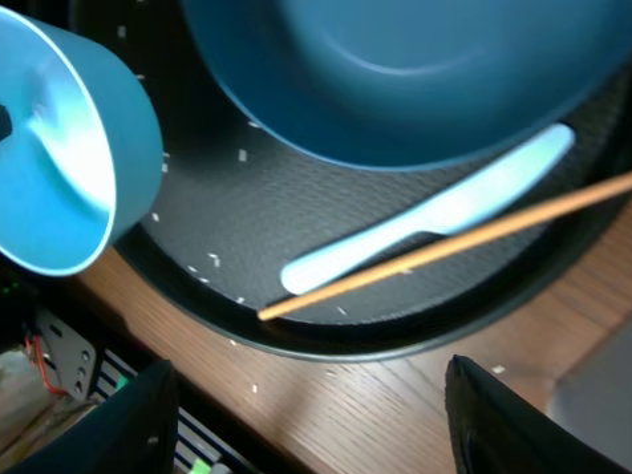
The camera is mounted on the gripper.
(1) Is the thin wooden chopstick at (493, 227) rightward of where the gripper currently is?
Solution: yes
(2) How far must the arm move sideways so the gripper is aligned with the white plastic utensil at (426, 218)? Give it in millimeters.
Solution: 57 millimeters to the right
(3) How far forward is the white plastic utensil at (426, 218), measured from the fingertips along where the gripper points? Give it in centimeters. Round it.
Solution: 14 centimeters
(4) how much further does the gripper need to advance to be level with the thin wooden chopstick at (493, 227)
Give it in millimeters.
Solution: 113 millimeters
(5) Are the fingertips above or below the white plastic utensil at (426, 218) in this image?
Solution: below
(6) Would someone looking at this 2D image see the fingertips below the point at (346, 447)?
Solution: no
